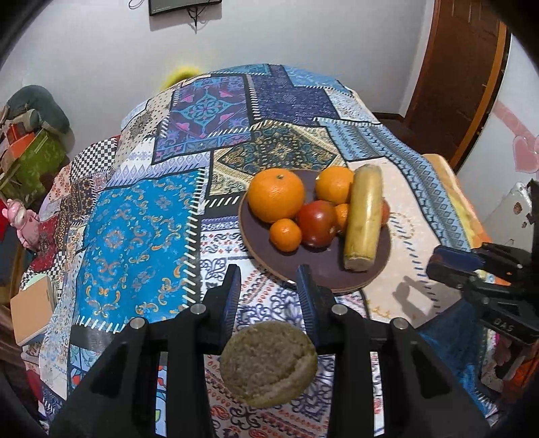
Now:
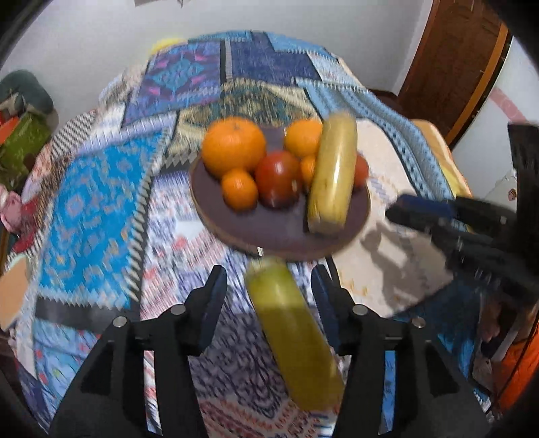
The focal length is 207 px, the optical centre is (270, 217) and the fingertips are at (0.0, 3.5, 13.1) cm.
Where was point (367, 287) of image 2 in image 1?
[390, 310]
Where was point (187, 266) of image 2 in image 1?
[242, 300]
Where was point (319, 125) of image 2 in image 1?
[349, 173]
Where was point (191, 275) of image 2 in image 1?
[246, 308]
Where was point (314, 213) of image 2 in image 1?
[351, 254]
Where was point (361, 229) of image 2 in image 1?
[385, 263]
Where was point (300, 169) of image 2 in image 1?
[336, 215]
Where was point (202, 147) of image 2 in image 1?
[245, 192]
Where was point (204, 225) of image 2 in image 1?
[255, 264]
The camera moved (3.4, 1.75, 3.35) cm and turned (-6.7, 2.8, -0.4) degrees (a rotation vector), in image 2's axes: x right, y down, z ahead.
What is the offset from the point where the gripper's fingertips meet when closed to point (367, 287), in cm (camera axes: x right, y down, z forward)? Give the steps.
Same point in image 1: (390, 310)
Lens distortion: too large to triangulate
Estimated depth ≈ 16.8 cm
Right of the camera ≈ 9.0 cm
Down from the camera ≈ 6.5 cm
Offset = (right, down, depth) - fingertips = (9.0, 6.5, 16.8) - (0.0, 3.5, 13.1) = (9.0, 3.0, 3.7) cm
Would closing now pinch that exact spot? no
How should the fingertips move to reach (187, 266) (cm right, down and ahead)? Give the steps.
Same point in image 1: (242, 300)
Lens distortion: too large to triangulate
Estimated depth ≈ 16.5 cm
Right of the camera ≈ -7.2 cm
Down from the camera ≈ 4.2 cm
Offset = (right, down, depth) - fingertips = (-7.2, 4.2, 16.5) - (0.0, 3.5, 13.1) = (-7.2, 0.7, 3.4) cm
Would closing now pinch that exact spot? no
